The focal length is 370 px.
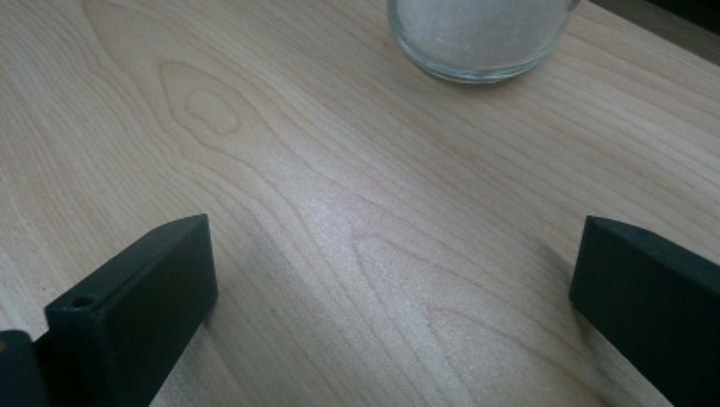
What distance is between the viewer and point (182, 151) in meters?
0.125

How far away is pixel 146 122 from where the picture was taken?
13.0 cm

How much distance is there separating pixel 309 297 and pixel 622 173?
108 millimetres

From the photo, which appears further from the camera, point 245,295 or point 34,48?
point 34,48

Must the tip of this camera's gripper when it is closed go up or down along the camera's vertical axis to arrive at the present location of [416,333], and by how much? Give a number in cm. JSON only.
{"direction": "down", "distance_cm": 2.9}

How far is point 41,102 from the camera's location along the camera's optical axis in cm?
13.5

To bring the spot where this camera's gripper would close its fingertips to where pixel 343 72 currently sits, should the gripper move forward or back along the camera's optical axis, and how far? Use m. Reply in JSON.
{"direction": "forward", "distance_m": 0.029}

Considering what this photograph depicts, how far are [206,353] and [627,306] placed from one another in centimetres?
9.6

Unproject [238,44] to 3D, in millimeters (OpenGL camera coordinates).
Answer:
(-49, 64, -148)

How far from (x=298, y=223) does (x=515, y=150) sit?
7.7 cm

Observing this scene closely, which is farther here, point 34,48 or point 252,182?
point 34,48

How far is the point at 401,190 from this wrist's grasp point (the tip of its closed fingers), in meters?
0.013

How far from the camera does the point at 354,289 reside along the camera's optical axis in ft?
0.345

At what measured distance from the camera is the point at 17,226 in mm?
114

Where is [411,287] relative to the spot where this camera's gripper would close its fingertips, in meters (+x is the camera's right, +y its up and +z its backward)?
(0.006, -0.017, 0.007)

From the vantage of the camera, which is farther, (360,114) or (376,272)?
(360,114)

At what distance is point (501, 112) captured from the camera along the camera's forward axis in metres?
0.132

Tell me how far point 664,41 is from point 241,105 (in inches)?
6.63

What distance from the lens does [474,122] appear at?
5.13 inches

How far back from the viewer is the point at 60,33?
151 millimetres

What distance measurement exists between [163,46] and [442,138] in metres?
0.116

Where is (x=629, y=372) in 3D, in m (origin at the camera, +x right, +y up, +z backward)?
(0.068, -0.043, -0.093)

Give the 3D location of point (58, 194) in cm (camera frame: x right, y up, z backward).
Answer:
(-9.8, 0.3, -11.9)

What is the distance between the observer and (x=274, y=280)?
0.348ft

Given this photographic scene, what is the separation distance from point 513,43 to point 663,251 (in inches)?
3.12
